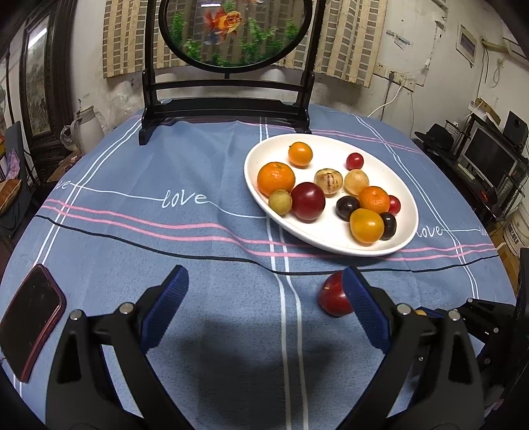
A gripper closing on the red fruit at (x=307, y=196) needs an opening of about 3.6 cm.
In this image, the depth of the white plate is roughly 22.0 cm.
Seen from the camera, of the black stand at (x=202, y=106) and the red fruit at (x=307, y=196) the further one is the black stand.
